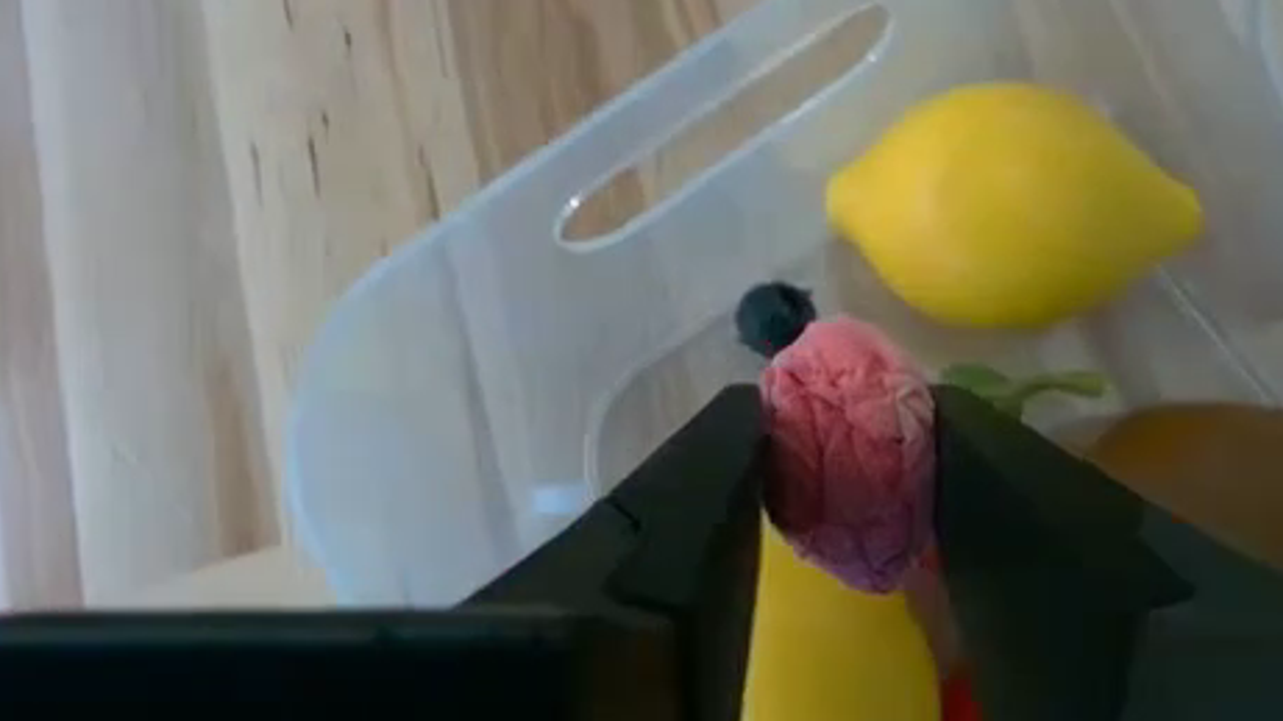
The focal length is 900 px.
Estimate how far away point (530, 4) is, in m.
0.199
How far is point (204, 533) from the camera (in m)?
0.180
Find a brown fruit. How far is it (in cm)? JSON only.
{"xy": [1225, 463], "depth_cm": 12.6}
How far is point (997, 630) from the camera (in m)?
0.082
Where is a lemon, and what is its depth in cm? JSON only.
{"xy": [1003, 207], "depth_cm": 14.3}
